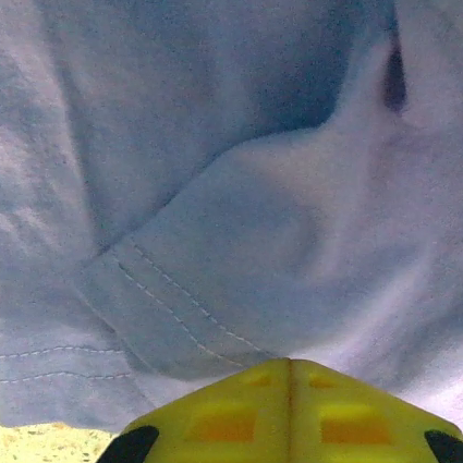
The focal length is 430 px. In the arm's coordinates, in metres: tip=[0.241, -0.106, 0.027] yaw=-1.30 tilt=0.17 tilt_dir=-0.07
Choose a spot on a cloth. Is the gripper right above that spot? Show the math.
Cloth: at (361, 171)
Where the gripper would land: (287, 353)
Error right in the picture ≈ 0.016 m
Error up in the picture ≈ 0.044 m
Picture right, in the arm's axes = (cos(yaw), sin(yaw)) = (cos(-1.30), sin(-1.30)) = (0.267, -0.964)
Picture up, in the arm's axes = (-sin(yaw), cos(yaw)) = (0.964, 0.267)
Move = error right * picture right + error up * picture up = 0.016 * (0.267, -0.964) + 0.044 * (0.964, 0.267) = (0.047, -0.004) m
Target = tip + move = (0.241, -0.106) + (0.047, -0.004) = (0.288, -0.110) m
Length of the move = sqrt(0.047^2 + (-0.004)^2) = 0.047 m
Lined up (within 0.02 m)? 0.047 >= 0.02, so no
